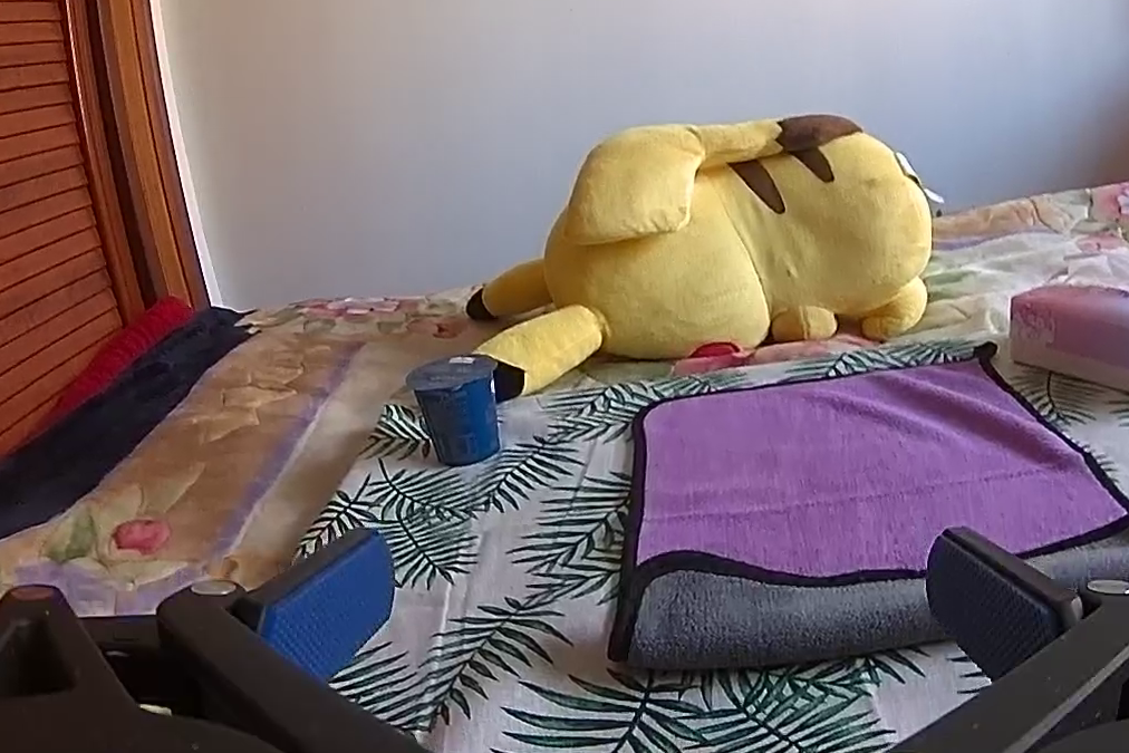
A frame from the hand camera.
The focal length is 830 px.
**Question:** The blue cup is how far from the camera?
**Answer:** 57.6 centimetres from the camera.

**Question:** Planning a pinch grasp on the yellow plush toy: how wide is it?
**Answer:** About 21.3 centimetres across.

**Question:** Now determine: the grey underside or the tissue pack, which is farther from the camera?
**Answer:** That would be the tissue pack.

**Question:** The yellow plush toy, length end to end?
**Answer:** Roughly 38.1 centimetres.

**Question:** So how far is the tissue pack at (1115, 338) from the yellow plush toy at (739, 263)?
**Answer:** ~35.4 centimetres

